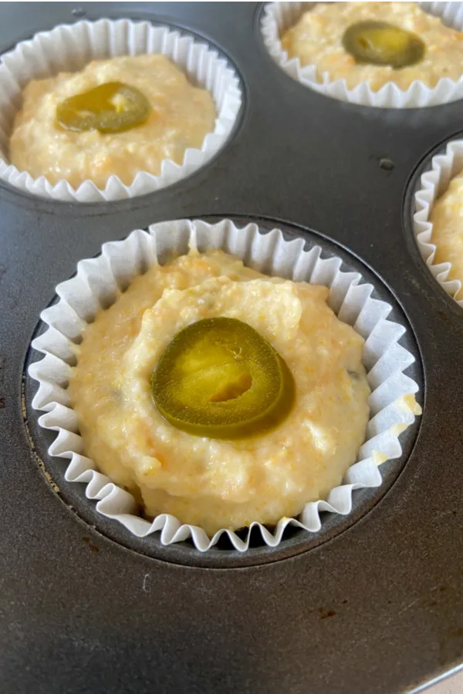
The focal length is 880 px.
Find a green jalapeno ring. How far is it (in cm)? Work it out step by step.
Pixel: (222, 380)
Endpoints: (156, 368), (293, 394)
Size in pixels = √((293 - 156)² + (394 - 368)²) = 139 px
Actual size ≈ 2.4 cm
Distance = focal length × actual size / size in pixels = 880 × 2.4 / 139 = 15.2 cm
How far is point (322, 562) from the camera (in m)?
0.139
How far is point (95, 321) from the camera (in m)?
0.167
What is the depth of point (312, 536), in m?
0.142
